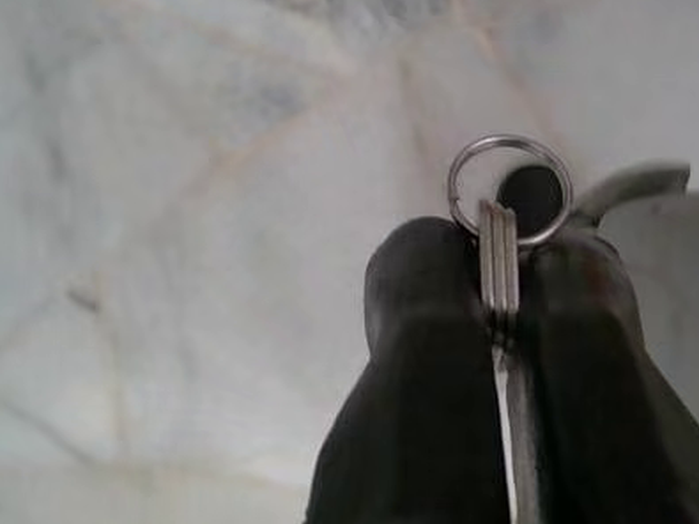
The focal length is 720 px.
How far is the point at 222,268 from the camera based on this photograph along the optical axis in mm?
670

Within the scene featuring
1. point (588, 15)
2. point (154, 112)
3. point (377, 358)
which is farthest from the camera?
point (154, 112)

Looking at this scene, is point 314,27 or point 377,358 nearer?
point 377,358

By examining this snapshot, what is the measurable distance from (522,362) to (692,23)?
60.8 centimetres

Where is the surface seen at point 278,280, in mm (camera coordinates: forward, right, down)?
(661, -62, 16)

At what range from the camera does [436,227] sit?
9.5 centimetres

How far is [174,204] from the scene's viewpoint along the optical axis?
2.208 feet

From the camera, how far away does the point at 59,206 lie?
2.281 feet

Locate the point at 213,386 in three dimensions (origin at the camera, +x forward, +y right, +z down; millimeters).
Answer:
(683, -123, 114)

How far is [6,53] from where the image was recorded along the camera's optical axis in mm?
691

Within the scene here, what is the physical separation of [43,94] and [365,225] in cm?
31.9

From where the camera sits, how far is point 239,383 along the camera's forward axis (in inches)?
26.70

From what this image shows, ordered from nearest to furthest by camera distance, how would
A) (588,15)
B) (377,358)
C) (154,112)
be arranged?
1. (377,358)
2. (588,15)
3. (154,112)

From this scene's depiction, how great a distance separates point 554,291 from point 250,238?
596 mm

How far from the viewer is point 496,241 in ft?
0.29

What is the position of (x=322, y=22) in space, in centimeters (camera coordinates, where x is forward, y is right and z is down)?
(63.0, -2.3, -21.0)

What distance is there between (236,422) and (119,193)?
23.4cm

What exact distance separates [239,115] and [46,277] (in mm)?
237

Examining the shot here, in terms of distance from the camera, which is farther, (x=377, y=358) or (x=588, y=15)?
(x=588, y=15)

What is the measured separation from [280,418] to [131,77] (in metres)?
0.34

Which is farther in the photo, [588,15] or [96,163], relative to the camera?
[96,163]

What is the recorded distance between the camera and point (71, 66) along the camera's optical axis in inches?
26.73

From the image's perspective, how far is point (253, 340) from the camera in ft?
2.20
